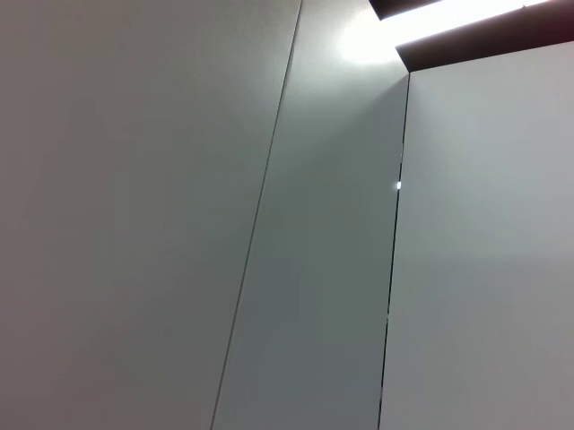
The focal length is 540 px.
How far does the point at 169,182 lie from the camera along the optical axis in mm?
533

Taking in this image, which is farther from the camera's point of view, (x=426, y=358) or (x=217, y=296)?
(x=426, y=358)

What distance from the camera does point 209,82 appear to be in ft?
1.94

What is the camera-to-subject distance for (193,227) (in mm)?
555

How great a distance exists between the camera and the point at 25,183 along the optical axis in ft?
1.36

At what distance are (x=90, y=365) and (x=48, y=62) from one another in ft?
0.81

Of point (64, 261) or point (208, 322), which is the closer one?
point (64, 261)

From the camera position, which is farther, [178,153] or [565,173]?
[565,173]

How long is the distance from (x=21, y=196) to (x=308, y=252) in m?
0.40

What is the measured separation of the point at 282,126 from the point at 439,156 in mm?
420

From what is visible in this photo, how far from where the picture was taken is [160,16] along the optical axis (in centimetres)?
54.1

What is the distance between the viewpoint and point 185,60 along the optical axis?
0.56 metres

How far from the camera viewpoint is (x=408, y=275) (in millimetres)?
944

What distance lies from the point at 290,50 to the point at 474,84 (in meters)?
0.46

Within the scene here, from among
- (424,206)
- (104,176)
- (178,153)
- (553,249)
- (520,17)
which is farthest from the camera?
(520,17)

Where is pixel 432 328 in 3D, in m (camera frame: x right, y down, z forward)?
(0.244, 0.179, 0.885)

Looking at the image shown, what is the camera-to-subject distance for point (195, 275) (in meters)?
0.55

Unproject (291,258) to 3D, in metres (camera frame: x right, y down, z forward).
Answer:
(0.014, 0.053, 0.699)

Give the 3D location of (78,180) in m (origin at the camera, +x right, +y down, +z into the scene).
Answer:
(-0.166, -0.030, 0.451)

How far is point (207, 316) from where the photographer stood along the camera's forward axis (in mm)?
562

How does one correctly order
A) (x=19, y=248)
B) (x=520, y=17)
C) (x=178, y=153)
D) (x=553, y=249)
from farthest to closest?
(x=520, y=17), (x=553, y=249), (x=178, y=153), (x=19, y=248)

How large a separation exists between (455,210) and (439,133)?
0.17 metres

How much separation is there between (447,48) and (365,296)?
7.656 feet
